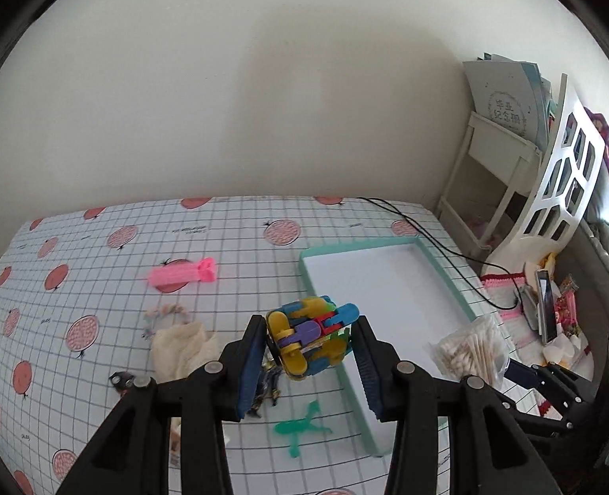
Which would the camera see as farther away: the spot at 233,260 or the spot at 357,180?
the spot at 357,180

Report the point-to-point distance between the spot at 496,343 and the teal-rimmed white tray at 442,275. Give it in centimetres. Roughly is fine. It may not be in the frame, in which case answer "skip".
22 centimeters

Find a pink clip and give the pixel. It may not be in the frame, in which case answer "skip".
183,275

If I'm looking through this camera, how far away is the spot at 307,75 in centimetres? Roughly is fine.
40 centimeters

Distance from the multicoloured plastic block toy at 312,336 to the spot at 210,313 in centimetres? Roughly is fine. It may not be in the frame, in which case answer "skip".
24 centimeters

